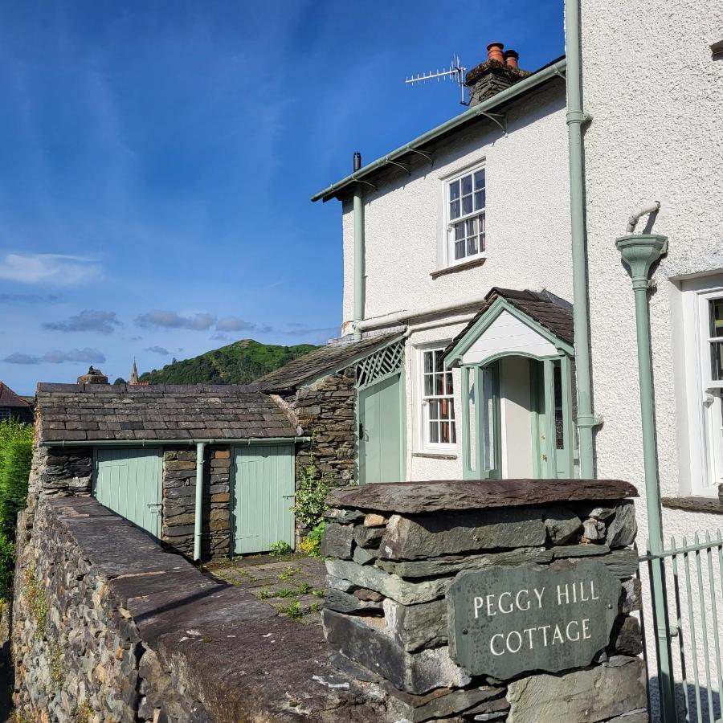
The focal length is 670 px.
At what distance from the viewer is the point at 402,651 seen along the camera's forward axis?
7.13ft

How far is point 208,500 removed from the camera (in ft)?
32.8

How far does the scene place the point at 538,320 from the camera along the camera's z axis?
23.0 ft

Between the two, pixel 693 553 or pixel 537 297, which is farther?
pixel 537 297

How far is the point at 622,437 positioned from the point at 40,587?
6.02 m

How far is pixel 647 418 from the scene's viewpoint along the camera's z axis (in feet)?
18.0

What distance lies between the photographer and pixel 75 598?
4.96m

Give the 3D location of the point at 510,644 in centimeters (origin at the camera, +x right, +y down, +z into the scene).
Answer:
(51, 98, 231)

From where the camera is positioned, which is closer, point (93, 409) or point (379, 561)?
point (379, 561)

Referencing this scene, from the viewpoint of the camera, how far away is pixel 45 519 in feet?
25.2

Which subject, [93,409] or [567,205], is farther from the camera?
[93,409]

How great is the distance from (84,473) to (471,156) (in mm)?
6972

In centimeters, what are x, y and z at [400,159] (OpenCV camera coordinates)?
(62, -321, 1061)

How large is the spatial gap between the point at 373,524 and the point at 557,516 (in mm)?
720

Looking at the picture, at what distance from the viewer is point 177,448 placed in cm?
985

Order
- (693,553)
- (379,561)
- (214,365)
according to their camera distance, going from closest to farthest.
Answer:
1. (379,561)
2. (693,553)
3. (214,365)

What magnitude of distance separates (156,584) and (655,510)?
3.84m

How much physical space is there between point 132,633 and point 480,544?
201 centimetres

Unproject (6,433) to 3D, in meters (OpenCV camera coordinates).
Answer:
(-8.43, 1.71, 15.87)

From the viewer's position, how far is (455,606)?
2.22 metres

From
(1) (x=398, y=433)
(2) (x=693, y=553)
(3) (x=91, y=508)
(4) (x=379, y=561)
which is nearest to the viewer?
(4) (x=379, y=561)

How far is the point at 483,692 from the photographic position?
2.27 m

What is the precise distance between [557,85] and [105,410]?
7.62 m
